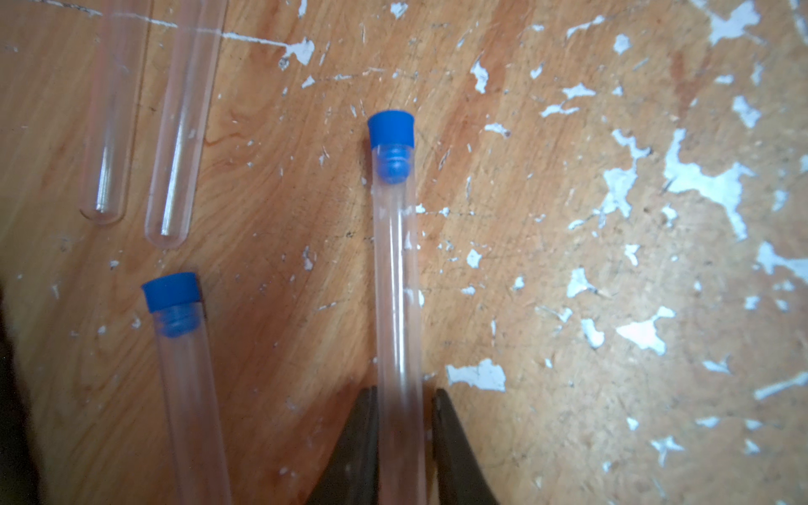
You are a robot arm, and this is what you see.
Question: Can you confirm the test tube at x=172, y=291 lies to the right of the end effector? (Y/N)
Answer: N

Question: What is the projected distance from the fingertips to the test tube at x=172, y=291 along the approach direction? Report lengths in metres. Just the number.
Answer: 0.024

Question: As seen by the hand camera, should the hand move up or down to line up on the test tube at x=172, y=291?
Answer: up

